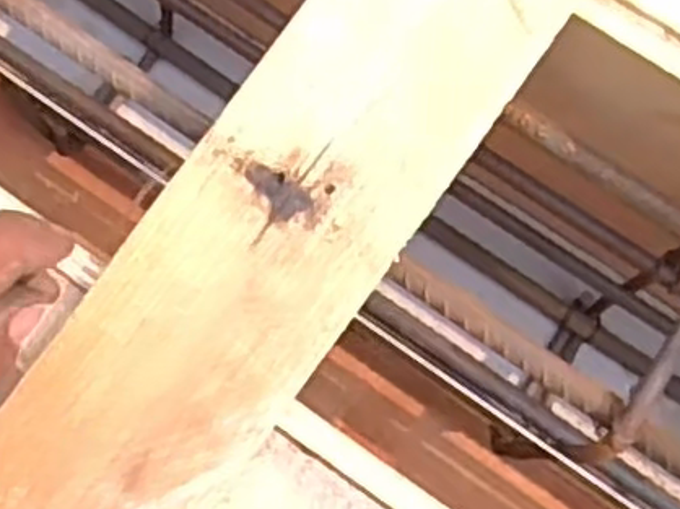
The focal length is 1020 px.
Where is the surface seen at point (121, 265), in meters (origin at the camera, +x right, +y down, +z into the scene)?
(-0.073, 0.004, 0.341)

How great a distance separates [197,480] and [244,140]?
11.2 centimetres

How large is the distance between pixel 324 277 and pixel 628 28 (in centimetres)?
13.8

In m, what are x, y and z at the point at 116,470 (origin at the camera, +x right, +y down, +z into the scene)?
(-0.073, 0.070, 0.335)

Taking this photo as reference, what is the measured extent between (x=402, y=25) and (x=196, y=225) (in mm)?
97

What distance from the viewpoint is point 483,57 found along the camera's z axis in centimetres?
34.1

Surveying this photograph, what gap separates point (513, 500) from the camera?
0.643 metres

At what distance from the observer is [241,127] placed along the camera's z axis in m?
0.344

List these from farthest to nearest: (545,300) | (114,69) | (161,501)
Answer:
(545,300)
(114,69)
(161,501)

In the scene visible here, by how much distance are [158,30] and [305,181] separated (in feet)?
1.101

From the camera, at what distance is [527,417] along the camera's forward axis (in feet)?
1.522

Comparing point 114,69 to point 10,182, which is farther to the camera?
point 10,182

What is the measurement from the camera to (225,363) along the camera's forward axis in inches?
13.24

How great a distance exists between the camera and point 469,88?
0.341 metres

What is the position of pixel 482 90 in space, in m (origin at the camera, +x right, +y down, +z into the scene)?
(0.048, -0.055, 0.342)

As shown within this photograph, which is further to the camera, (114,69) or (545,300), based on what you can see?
(545,300)

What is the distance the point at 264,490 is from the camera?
0.345 metres

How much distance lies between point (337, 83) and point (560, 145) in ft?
0.372

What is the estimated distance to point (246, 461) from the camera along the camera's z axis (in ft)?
1.125

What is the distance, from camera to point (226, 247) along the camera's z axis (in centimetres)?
34.0

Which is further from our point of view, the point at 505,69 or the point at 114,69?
the point at 114,69

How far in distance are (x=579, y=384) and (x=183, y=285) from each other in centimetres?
15.9

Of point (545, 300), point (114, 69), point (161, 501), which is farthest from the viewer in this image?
point (545, 300)
